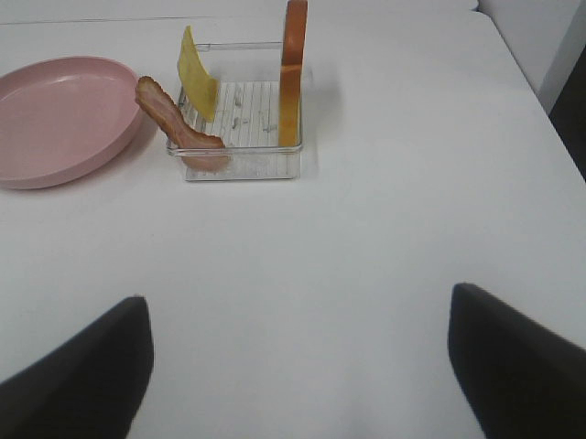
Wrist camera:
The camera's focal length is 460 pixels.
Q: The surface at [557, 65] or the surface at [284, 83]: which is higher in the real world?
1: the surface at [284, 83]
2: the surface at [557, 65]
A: 1: the surface at [284, 83]
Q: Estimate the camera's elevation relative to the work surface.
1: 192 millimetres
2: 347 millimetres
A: 2: 347 millimetres
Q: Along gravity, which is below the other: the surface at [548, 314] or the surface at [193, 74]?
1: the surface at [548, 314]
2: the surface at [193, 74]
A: 1: the surface at [548, 314]
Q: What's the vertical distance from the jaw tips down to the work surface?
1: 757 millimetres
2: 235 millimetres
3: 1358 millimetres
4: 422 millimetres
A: 2: 235 millimetres
